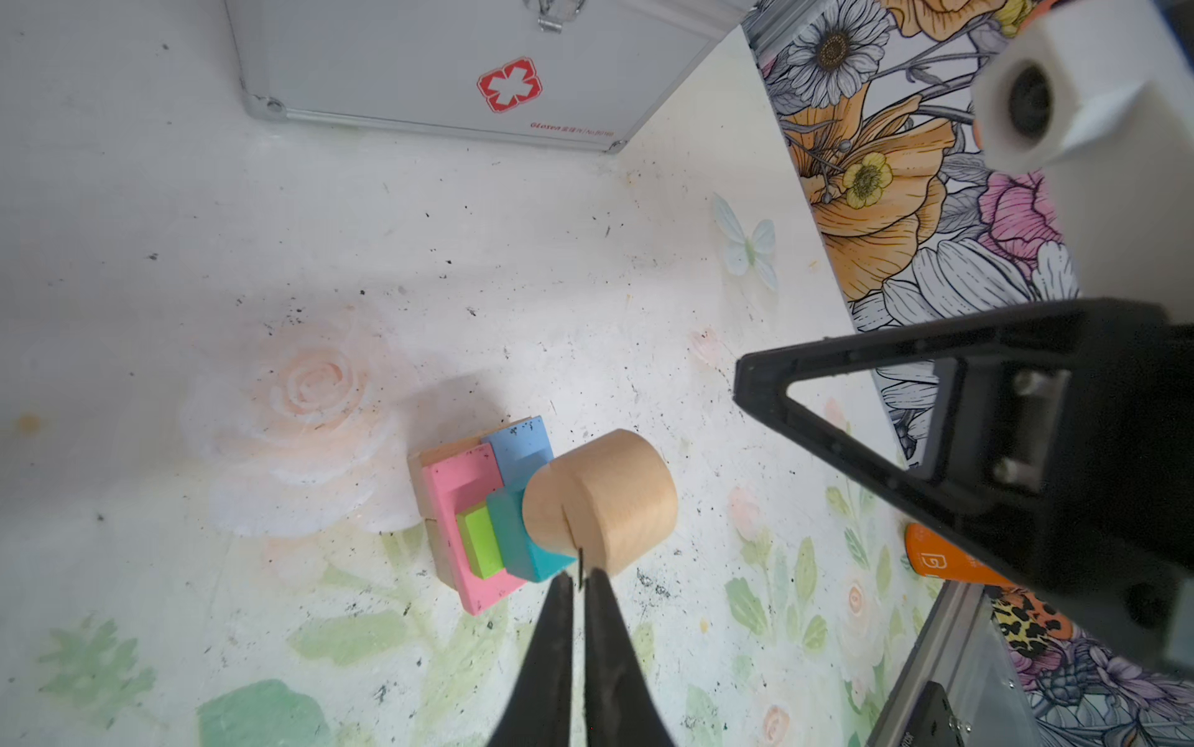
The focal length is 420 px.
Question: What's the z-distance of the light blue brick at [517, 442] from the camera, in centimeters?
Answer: 19.8

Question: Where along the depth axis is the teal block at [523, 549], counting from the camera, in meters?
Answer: 0.151

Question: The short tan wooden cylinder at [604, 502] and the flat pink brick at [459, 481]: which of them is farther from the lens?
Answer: flat pink brick

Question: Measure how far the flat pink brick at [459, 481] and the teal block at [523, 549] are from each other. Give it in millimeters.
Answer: 46

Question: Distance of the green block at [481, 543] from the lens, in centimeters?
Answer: 16.6

